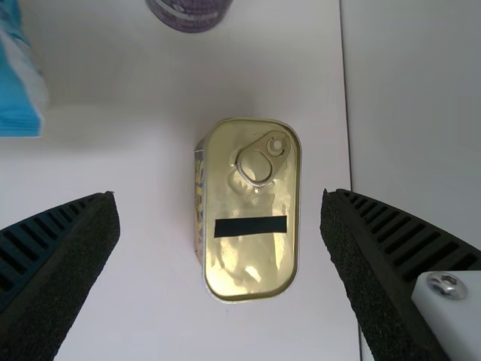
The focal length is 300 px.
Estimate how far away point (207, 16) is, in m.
0.167
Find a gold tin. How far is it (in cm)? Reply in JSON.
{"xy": [252, 196], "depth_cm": 14.9}
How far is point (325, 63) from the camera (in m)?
0.221
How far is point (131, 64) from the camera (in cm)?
18.4
